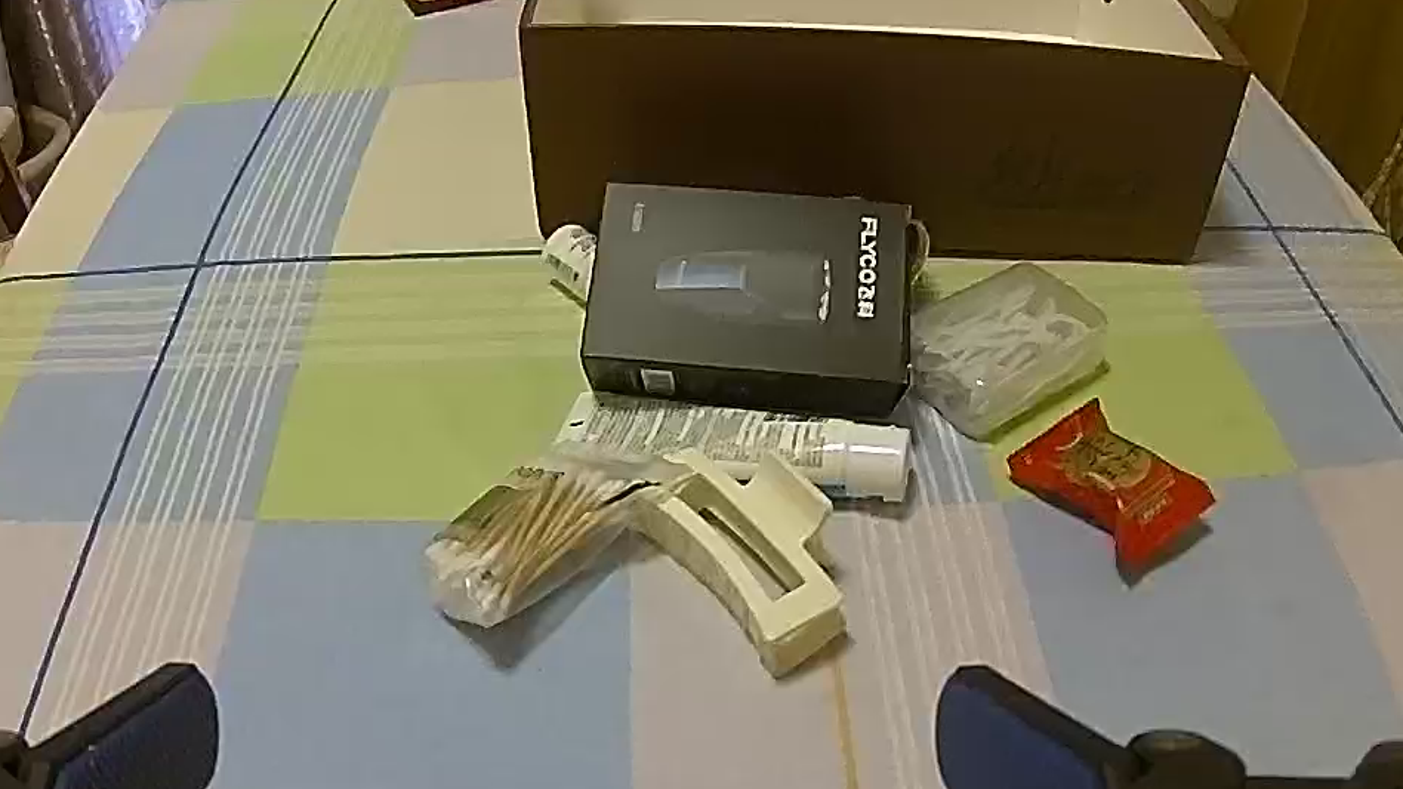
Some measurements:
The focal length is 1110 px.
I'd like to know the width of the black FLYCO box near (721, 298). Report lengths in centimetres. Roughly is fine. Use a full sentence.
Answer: For the black FLYCO box near (721, 298), the width is 9 centimetres.
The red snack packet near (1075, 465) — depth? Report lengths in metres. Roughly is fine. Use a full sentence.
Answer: The red snack packet near (1075, 465) appears at a camera distance of 0.40 metres.
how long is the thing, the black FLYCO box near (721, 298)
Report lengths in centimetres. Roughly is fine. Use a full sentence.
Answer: Based on the photo, the length of the black FLYCO box near (721, 298) is estimated at 13 centimetres.
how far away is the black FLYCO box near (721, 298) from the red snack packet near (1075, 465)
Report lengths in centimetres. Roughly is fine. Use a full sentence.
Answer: Taking depth into account, the red snack packet near (1075, 465) and the black FLYCO box near (721, 298) are 15 centimetres apart.
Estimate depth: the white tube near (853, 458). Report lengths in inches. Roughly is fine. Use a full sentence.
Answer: Relative to the camera, the white tube near (853, 458) sits at a depth of 16 inches.
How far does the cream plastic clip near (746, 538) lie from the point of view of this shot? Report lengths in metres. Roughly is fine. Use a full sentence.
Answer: The depth of the cream plastic clip near (746, 538) is 0.39 metres.
